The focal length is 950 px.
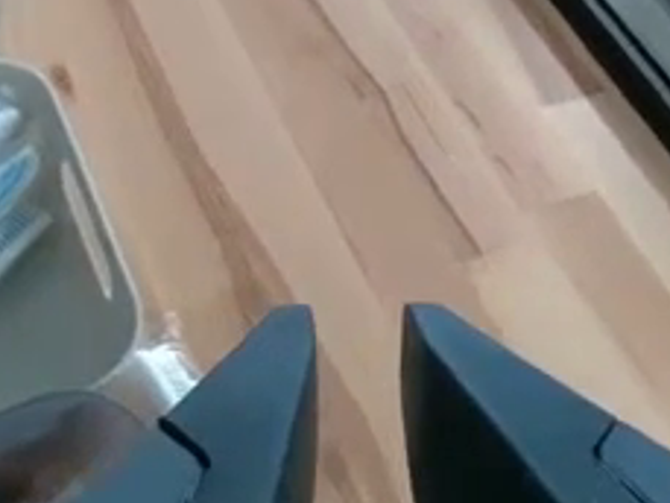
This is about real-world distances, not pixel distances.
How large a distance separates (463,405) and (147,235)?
1.089ft

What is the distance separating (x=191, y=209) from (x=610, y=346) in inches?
7.46

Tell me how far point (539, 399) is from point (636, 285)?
0.38m

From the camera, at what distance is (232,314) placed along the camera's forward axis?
1.287 feet

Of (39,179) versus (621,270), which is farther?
(621,270)

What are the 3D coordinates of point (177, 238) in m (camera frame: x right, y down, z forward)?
(-0.068, -0.006, 0.408)

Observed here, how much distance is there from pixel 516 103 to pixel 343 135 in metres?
0.10

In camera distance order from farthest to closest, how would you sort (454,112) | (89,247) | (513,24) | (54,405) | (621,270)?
(513,24) > (454,112) > (621,270) > (89,247) > (54,405)

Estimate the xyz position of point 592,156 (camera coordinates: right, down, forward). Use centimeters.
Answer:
(12.7, -4.8, 47.9)

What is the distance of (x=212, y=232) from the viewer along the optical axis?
0.41 m

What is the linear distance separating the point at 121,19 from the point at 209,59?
1.99 inches

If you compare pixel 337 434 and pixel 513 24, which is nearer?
pixel 337 434

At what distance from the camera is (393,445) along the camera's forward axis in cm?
37.5

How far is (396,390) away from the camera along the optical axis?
38.8cm

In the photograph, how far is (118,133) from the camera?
433 mm

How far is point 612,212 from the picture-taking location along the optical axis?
46.0 centimetres

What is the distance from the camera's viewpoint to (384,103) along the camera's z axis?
47.2cm

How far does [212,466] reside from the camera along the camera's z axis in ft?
0.23

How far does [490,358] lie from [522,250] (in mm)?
354

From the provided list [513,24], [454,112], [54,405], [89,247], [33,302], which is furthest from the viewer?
[513,24]

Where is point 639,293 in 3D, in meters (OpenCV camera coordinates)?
(0.135, 0.018, 0.437)

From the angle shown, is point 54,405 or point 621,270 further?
point 621,270

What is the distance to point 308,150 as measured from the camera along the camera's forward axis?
447 mm
